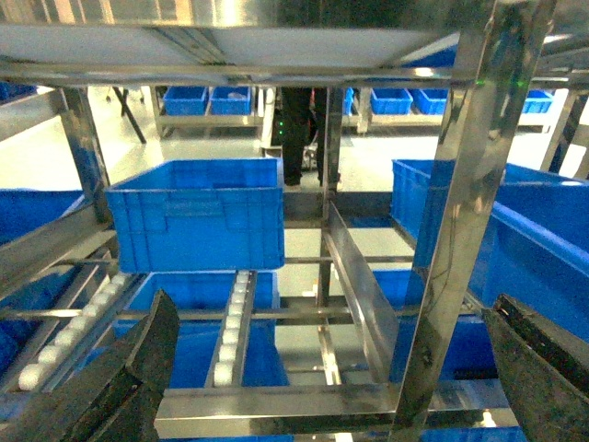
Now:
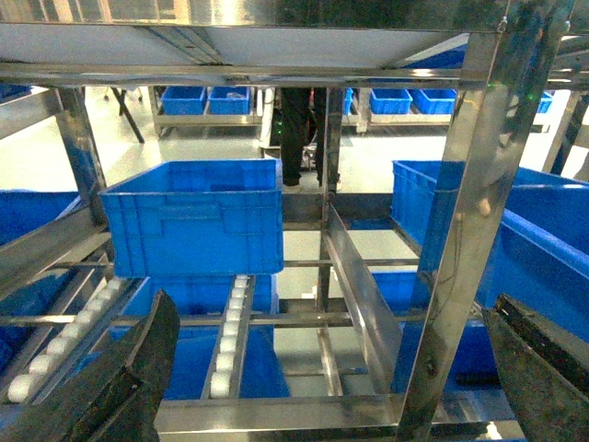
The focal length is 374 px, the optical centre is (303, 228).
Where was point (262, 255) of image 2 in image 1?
[264, 251]
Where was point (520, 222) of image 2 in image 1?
[517, 218]
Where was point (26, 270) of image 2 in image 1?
[30, 267]
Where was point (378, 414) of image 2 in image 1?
[376, 402]
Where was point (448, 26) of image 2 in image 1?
[440, 26]
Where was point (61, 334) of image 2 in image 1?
[68, 327]
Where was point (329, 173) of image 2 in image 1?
[330, 172]
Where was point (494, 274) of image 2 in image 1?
[490, 269]
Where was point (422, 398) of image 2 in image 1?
[419, 386]
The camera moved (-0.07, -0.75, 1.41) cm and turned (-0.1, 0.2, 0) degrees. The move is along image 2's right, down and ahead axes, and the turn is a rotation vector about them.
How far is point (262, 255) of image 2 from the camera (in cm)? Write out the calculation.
Match in image 1: (264, 251)
Lens distortion: small
Without the rotation = (264, 251) rotated by (0.1, -0.2, 0) degrees = (263, 250)
Parallax in y = 250 - 255 = -5 px, too small to triangulate
Depth: about 69.6 cm
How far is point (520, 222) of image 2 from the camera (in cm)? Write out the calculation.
Match in image 1: (517, 218)
Lens distortion: small
Without the rotation = (517, 218) rotated by (0.1, -0.2, 0) degrees = (515, 217)
Parallax in x = 515 - 520 = -5 px, too small to triangulate
Depth: about 47.6 cm
